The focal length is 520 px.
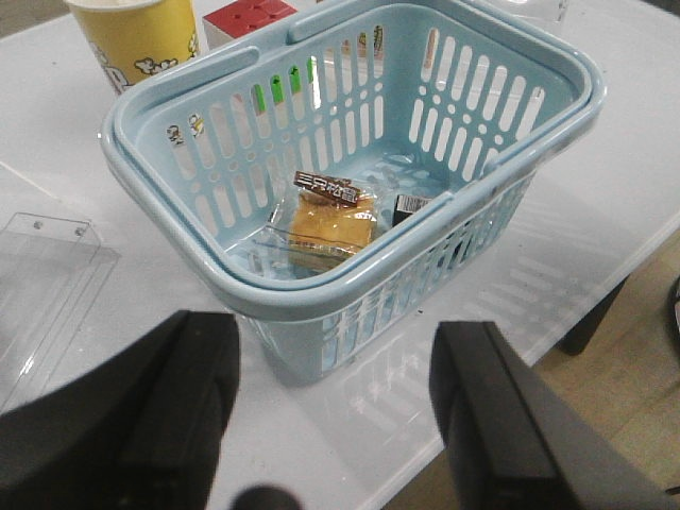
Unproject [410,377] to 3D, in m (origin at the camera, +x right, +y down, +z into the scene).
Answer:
(0.057, 0.120, 0.429)

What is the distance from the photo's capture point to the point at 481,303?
18.56 inches

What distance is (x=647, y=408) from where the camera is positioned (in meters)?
1.17

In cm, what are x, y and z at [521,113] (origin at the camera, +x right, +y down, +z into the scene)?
(14.9, -9.8, 43.2)

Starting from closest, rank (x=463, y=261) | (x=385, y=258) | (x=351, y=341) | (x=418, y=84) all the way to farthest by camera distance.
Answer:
(x=385, y=258) → (x=351, y=341) → (x=463, y=261) → (x=418, y=84)

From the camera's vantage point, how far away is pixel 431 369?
11.3 centimetres

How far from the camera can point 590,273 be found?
0.49 m

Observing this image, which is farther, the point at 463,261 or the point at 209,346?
the point at 463,261

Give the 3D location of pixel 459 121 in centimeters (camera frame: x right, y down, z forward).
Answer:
(11.2, -10.4, 49.3)

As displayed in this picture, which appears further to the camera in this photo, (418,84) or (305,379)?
(418,84)

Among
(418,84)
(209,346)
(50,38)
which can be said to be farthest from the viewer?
(50,38)

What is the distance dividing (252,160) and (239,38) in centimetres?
10.6

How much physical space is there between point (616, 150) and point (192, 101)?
0.47 m

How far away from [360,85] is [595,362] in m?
1.03

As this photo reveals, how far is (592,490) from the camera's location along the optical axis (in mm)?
67

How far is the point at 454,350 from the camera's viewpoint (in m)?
0.10

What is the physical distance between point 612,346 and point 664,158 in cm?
81.4

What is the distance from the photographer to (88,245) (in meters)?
0.52

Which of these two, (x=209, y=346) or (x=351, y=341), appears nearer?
(x=209, y=346)

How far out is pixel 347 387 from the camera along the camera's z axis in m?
0.42

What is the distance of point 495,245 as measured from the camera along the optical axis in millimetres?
510

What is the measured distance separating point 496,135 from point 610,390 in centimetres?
97.0

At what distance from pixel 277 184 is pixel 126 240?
6.40 inches
